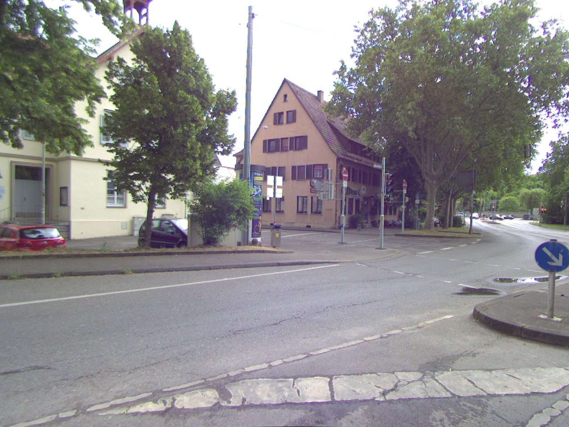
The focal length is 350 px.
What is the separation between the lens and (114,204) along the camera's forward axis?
2268 centimetres

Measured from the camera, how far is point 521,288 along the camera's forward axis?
6.79m

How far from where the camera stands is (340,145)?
35026 millimetres

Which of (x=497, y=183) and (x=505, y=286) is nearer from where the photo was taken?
(x=505, y=286)

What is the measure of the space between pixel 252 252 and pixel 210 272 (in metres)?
2.81

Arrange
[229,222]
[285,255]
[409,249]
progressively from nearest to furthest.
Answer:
[285,255] → [229,222] → [409,249]

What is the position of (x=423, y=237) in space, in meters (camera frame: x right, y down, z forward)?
(9.06, 1.53, 22.43)

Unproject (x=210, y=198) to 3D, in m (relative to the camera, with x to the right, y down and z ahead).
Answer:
(-2.55, -0.49, 12.21)

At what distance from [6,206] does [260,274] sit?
64.7 feet

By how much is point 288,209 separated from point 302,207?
4.92 feet

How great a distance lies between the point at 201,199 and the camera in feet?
39.8

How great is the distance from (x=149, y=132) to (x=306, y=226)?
2183cm

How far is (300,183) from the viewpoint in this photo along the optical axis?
113ft

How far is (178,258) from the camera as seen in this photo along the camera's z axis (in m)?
9.62

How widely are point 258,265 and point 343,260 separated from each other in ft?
9.47

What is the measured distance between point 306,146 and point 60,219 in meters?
21.0

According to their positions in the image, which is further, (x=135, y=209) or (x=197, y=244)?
(x=135, y=209)

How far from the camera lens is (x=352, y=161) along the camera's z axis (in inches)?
1399

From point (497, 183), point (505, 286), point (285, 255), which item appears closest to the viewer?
point (505, 286)

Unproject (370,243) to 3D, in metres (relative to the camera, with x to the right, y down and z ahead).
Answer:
(4.21, 1.44, 17.00)

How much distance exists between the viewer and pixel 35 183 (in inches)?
882

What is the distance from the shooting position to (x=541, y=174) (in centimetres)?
7253

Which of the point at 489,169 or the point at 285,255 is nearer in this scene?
the point at 285,255
